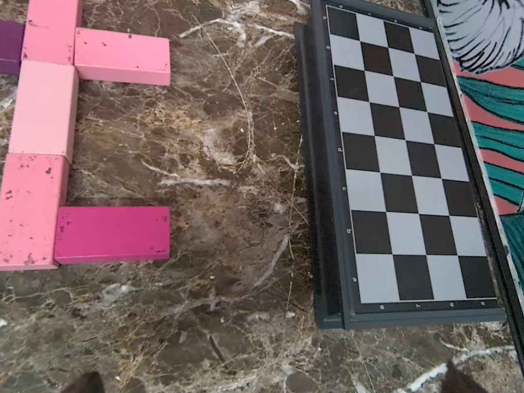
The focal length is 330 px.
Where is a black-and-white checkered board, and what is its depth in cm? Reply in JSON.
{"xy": [421, 260], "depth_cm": 22.8}
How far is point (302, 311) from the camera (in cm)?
22.9
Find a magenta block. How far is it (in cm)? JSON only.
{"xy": [101, 235], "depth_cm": 19.1}
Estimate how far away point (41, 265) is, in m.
0.18
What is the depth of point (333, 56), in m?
0.26
